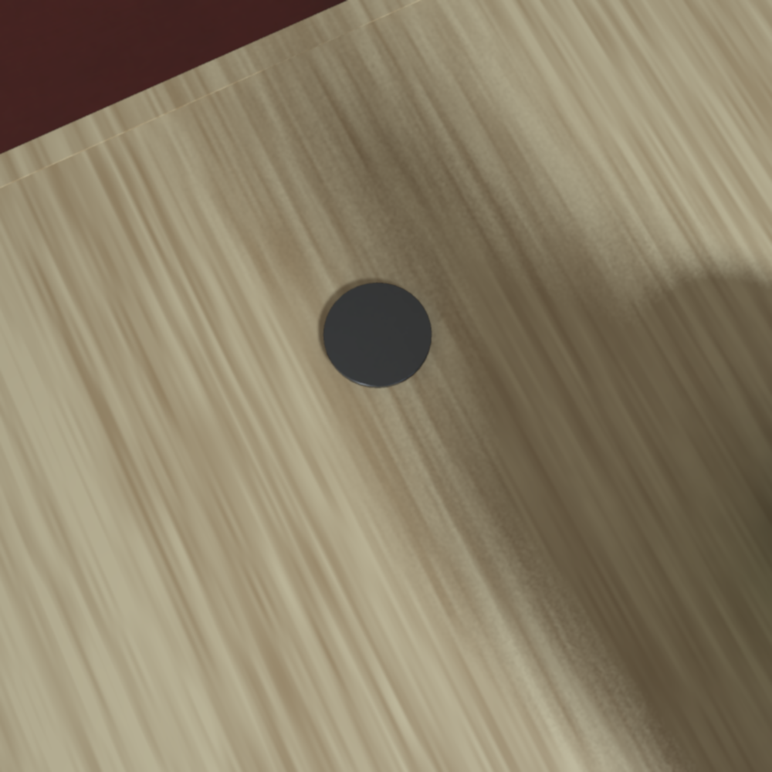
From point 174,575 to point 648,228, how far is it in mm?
138

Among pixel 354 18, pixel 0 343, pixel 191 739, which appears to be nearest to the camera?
pixel 191 739

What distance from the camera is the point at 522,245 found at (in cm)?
25.3

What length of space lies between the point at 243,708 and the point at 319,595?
0.029m

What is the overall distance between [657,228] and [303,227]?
8.5 cm

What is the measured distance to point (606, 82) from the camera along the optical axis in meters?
0.263

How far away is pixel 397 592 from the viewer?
233 millimetres

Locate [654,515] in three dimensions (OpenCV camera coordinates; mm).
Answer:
(60, 29, 237)

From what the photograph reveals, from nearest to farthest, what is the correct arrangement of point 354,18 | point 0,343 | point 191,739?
point 191,739
point 0,343
point 354,18

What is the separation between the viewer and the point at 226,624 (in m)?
0.231

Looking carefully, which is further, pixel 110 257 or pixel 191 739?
pixel 110 257

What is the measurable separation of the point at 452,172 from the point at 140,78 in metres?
0.610

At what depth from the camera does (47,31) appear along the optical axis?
708 millimetres

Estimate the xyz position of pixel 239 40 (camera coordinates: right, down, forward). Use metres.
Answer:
(-0.113, -0.267, 0.816)

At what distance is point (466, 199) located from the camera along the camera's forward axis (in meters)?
0.256

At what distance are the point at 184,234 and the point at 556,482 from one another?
106 mm

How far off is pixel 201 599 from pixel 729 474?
4.80 inches

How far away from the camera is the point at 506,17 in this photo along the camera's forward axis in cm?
26.8

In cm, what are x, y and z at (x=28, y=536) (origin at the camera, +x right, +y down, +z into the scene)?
(-8.0, 3.4, 23.6)

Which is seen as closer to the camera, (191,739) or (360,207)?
(191,739)

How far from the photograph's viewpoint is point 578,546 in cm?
23.6

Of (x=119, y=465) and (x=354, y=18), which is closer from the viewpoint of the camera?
(x=119, y=465)

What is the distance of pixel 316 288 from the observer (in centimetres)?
25.0
